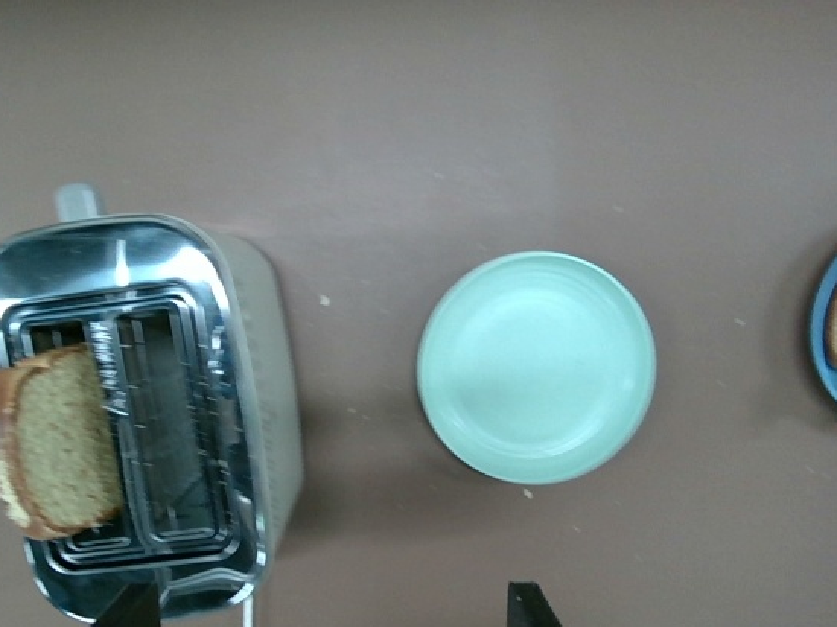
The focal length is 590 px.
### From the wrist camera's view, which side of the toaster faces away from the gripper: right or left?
Left

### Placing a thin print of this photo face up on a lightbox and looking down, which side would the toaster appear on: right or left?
Left

